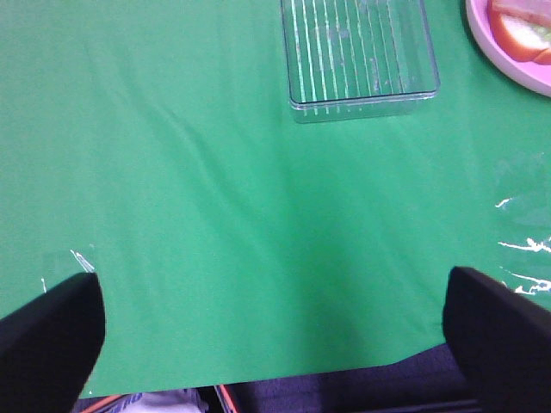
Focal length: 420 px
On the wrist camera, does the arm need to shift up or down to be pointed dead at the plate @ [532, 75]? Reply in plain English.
Up.
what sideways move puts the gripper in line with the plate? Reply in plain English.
Around 243 millimetres to the right.
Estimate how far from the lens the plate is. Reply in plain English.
It's roughly 396 millimetres from the lens.
